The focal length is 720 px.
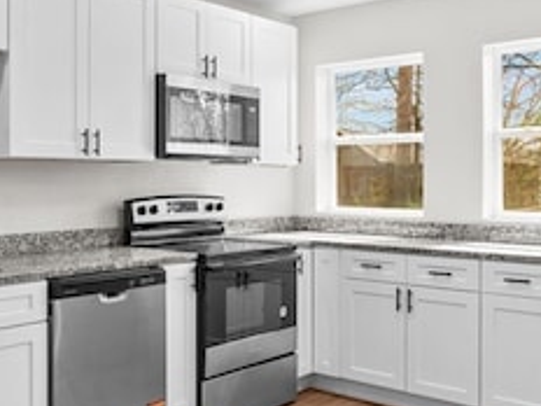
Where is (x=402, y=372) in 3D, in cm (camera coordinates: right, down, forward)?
(72, 93, 398)

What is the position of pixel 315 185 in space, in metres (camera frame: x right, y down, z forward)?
(0.32, -0.13, 5.15)

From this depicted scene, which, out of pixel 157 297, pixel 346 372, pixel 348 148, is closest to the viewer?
pixel 157 297

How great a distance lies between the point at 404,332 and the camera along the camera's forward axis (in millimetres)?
3967

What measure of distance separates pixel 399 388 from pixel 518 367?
0.70m

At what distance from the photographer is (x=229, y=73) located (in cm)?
428

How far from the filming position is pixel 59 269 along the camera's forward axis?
2.96 meters

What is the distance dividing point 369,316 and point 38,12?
238 cm

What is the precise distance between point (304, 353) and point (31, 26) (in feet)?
7.69

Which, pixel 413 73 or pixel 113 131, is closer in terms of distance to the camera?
pixel 113 131

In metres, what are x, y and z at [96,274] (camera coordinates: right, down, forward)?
(-0.75, 0.30, 3.08)

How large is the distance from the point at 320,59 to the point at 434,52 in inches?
35.2

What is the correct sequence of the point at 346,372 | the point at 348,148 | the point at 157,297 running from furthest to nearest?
the point at 348,148, the point at 346,372, the point at 157,297

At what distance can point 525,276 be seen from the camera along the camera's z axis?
11.6 feet

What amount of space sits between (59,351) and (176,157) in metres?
1.32

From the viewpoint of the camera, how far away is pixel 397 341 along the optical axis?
13.1 feet

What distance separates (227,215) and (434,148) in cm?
140

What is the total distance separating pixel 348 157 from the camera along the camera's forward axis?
5.10 meters

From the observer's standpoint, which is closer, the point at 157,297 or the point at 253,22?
the point at 157,297

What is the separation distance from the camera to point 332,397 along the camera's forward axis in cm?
429

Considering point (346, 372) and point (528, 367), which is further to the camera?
point (346, 372)

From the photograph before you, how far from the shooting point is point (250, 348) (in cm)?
382

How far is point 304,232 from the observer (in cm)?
504
